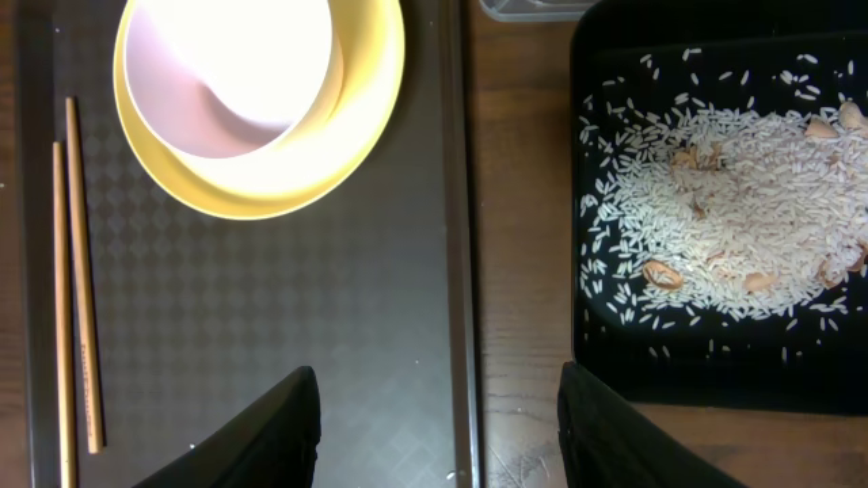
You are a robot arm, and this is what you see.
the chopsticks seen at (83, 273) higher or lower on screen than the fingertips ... higher
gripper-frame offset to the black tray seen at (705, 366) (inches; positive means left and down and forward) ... -5.6, +3.2, +4.2
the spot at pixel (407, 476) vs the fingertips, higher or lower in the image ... lower
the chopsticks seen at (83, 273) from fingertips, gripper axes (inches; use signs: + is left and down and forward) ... +9.3, +2.8, +7.3
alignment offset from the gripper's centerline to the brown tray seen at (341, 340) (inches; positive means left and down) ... +2.1, +3.6
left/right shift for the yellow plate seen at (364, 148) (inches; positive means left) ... +1.5
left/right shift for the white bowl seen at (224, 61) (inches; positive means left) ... +5.1
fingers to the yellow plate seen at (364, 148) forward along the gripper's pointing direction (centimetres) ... 18.0
